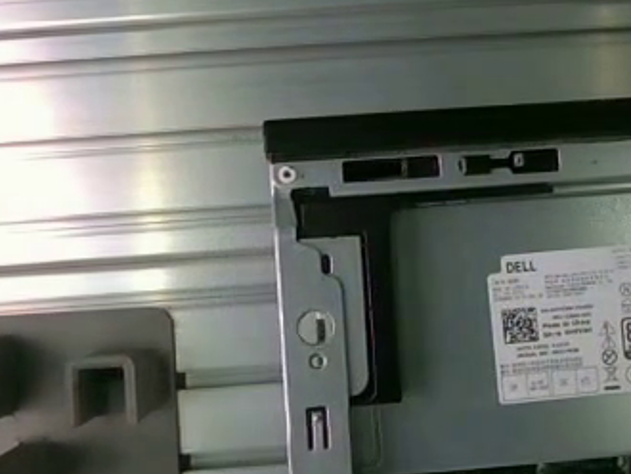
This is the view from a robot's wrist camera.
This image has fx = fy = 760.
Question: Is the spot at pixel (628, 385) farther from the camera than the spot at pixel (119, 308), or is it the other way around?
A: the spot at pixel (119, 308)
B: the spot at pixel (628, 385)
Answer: A

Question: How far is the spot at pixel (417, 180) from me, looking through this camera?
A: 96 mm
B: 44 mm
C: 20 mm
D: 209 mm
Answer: D

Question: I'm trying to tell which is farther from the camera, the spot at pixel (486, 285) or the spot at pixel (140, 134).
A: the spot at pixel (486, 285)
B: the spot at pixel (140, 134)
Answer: B

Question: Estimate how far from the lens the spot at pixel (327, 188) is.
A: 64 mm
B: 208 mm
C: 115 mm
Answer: B

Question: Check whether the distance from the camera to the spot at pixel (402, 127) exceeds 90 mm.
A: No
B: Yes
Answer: B

